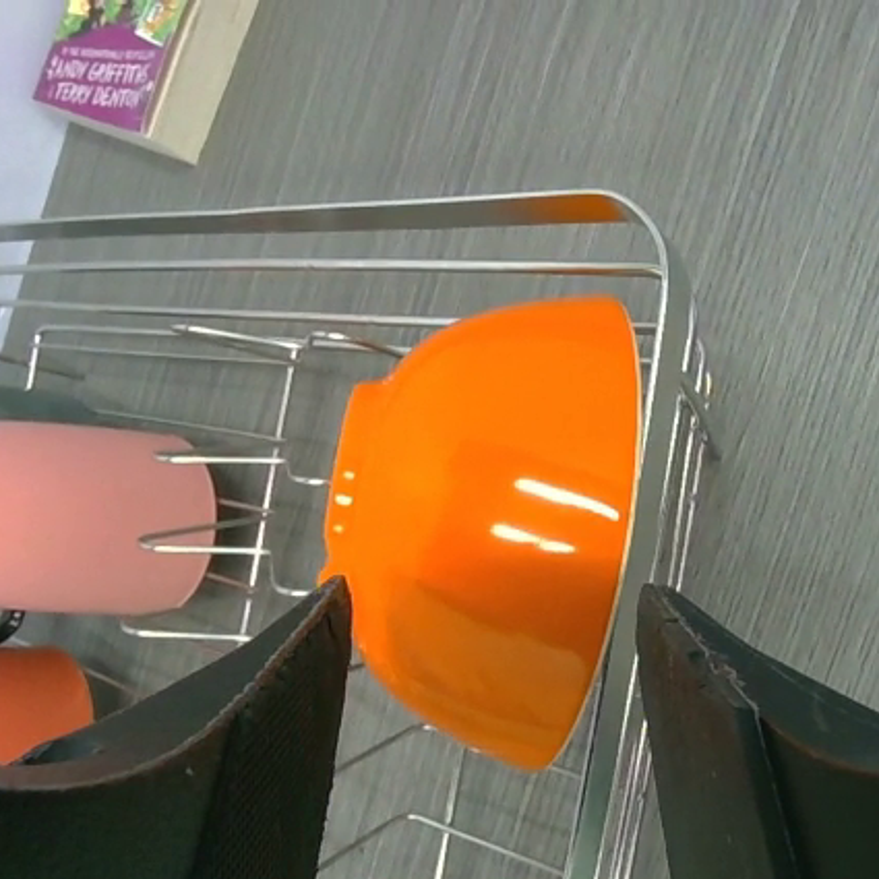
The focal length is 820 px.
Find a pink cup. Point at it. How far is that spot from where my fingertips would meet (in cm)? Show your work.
Where the fingertips would meet: at (502, 600), depth ≈ 14.9 cm
Pink cup: at (15, 516), depth ≈ 27.5 cm
Ahead = object depth - fingertip depth = 27.5 - 14.9 = 12.6 cm
Right of the fingertips ≈ -16.9 cm
Down from the fingertips ≈ -1.3 cm
Total distance = √(ahead² + right² + down²) = √(12.6² + (-16.9)² + (-1.3)²) = 21.1 cm
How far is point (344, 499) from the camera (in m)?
0.172
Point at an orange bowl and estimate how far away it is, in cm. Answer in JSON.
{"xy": [480, 507], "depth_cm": 15.7}
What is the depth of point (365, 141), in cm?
35.6
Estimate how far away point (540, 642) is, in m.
0.159
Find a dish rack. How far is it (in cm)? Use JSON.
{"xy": [474, 873], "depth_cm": 29.0}
